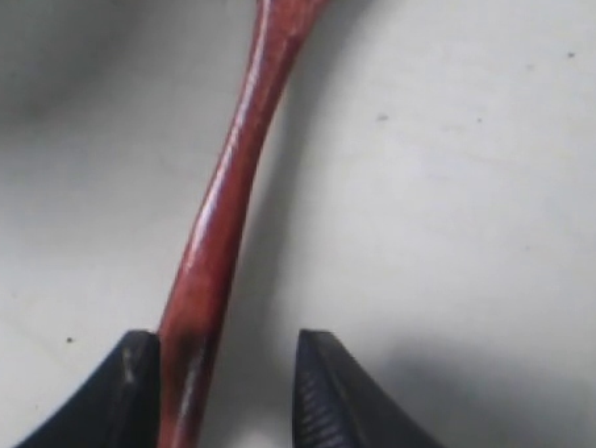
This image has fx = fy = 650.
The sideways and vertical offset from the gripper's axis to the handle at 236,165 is 0.001m to the right and 0.035m up.
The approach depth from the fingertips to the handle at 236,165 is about 0.019m.
